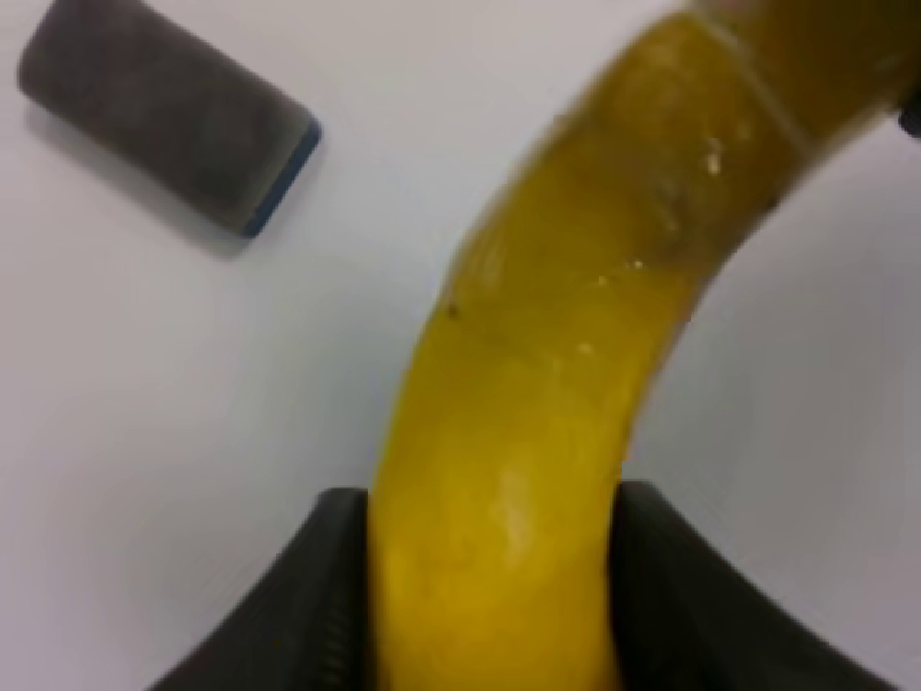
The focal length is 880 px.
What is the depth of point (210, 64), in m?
0.333
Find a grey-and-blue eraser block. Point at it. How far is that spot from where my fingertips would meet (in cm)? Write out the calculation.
Where the fingertips would meet: pixel (491, 551), depth ≈ 12.0 cm
Grey-and-blue eraser block: pixel (110, 65), depth ≈ 33.8 cm
Ahead = object depth - fingertip depth = 33.8 - 12.0 = 21.8 cm
Right of the fingertips ≈ -13.9 cm
Down from the fingertips ≈ -13.5 cm
Straight-line distance = √(ahead² + right² + down²) = √(21.8² + (-13.9)² + (-13.5)²) = 29.2 cm
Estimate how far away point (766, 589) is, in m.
0.301
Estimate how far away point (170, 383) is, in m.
0.338
